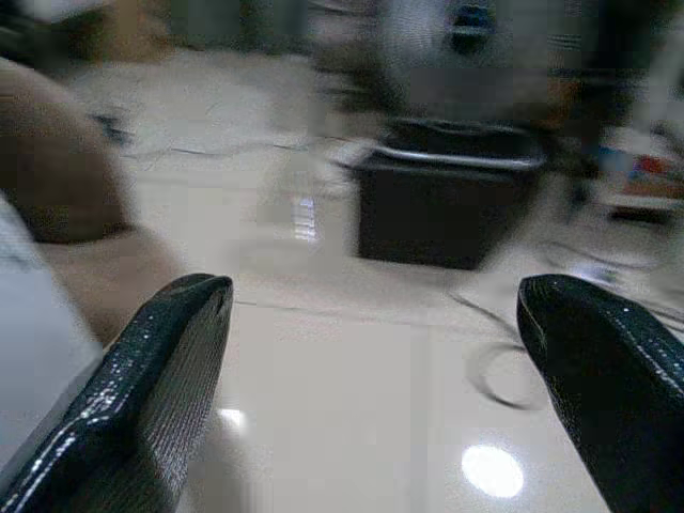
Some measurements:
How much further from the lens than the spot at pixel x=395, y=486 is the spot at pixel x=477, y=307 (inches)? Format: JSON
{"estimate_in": 11.1}
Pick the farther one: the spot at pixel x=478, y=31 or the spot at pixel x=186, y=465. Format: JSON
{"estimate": "spot at pixel x=478, y=31"}
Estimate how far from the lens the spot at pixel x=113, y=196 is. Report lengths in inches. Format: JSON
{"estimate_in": 31.1}
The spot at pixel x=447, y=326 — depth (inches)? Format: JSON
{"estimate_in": 40.5}
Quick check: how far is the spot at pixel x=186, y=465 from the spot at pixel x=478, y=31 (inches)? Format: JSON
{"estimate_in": 38.6}
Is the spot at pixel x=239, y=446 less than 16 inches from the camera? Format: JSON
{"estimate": false}
